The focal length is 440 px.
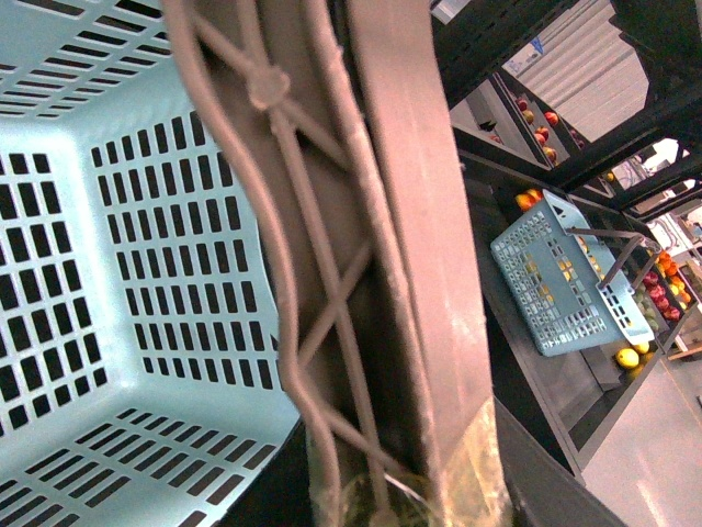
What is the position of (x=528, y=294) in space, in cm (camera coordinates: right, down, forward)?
(42.2, 6.0, 104.0)

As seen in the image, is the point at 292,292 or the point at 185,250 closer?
the point at 292,292

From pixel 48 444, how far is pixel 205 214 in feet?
0.58

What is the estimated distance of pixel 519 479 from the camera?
6.7cm

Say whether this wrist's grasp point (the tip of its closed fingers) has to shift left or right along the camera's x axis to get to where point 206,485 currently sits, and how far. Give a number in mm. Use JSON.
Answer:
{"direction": "left", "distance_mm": 89}

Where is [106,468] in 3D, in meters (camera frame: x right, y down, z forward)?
(-0.144, 0.117, 0.256)

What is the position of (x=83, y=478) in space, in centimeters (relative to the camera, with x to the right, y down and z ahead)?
(-15.4, 12.0, 25.0)

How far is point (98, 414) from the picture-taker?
1.004 ft

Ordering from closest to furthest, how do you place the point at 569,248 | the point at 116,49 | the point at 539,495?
1. the point at 539,495
2. the point at 116,49
3. the point at 569,248

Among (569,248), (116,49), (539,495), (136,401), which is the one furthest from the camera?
(569,248)

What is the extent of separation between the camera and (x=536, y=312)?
1017 millimetres

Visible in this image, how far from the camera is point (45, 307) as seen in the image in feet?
0.94

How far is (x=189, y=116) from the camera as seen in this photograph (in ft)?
0.87

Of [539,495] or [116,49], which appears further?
[116,49]

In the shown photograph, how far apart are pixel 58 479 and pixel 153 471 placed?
0.06 m

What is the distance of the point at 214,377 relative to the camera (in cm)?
29.7

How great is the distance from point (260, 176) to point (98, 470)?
26.5 centimetres

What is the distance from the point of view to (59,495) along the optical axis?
239 millimetres

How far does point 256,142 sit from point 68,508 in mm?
256

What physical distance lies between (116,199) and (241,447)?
191 mm

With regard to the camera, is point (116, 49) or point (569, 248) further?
point (569, 248)

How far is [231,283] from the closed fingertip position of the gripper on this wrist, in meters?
0.21

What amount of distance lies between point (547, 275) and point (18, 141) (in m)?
0.99

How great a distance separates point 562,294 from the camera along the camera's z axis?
3.191 ft

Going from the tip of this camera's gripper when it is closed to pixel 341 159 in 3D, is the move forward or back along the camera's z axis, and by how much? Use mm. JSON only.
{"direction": "back", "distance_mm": 34}

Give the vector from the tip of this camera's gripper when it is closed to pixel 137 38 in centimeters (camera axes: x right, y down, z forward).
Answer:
(-12.0, -13.6, 12.0)

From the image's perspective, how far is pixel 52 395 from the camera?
0.29m
